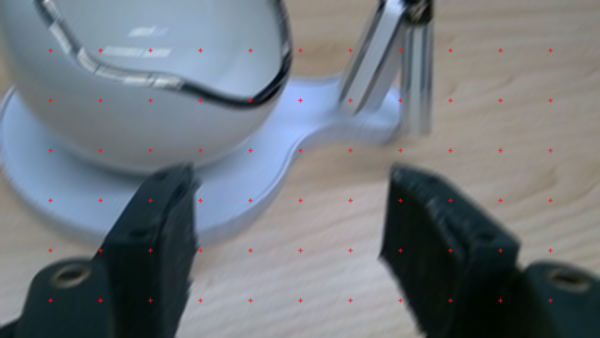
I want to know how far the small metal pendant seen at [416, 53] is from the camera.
25.5 cm
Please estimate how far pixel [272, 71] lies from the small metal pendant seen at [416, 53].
8.3 cm
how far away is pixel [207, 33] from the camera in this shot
25.5 cm
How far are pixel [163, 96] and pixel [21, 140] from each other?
11.3 cm
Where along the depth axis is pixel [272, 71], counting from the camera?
23.1 cm
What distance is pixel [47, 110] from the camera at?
16.6 cm
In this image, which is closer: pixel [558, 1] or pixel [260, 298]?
pixel [260, 298]
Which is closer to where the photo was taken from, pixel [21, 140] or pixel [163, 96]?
pixel [163, 96]
